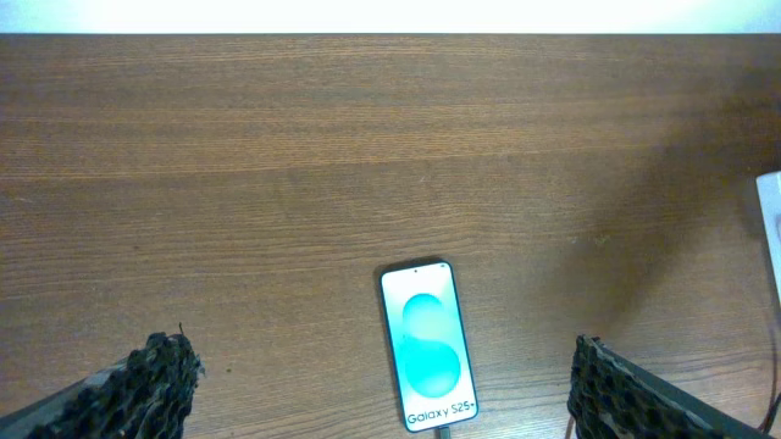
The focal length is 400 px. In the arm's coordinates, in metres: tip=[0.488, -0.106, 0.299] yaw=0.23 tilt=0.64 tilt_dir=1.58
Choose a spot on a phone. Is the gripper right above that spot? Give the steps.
Phone: pixel (432, 365)
Where the gripper would land: (340, 305)
Offset right in the image ≈ 0.092 m
Offset up in the image ≈ -0.058 m
Image right, in the arm's axes = (cos(yaw), sin(yaw)) = (cos(0.23), sin(0.23)) = (0.974, 0.228)
Image up, in the arm's axes = (-sin(yaw), cos(yaw)) = (-0.228, 0.974)
Move = offset right × image right + offset up × image up = 0.092 × (0.974, 0.228) + (-0.058) × (-0.228, 0.974) = (0.103, -0.036) m
Goal = tip + move = (0.488, -0.106) + (0.103, -0.036) = (0.591, -0.142) m
Distance to move = √(0.103² + (-0.036)²) = 0.109 m
Lined up (within 0.02 m)? 0.109 ≥ 0.02, so no
